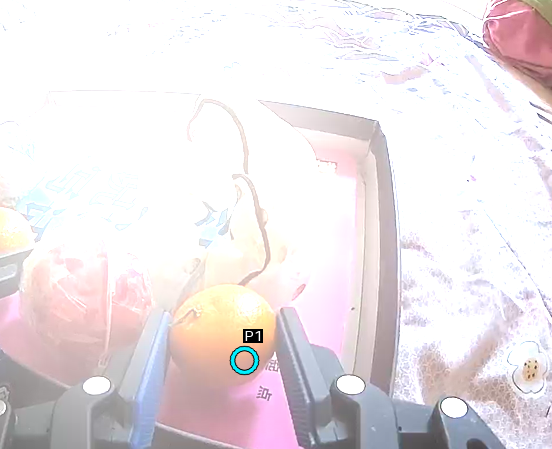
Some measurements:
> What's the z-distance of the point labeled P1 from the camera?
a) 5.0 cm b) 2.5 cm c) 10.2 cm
c) 10.2 cm
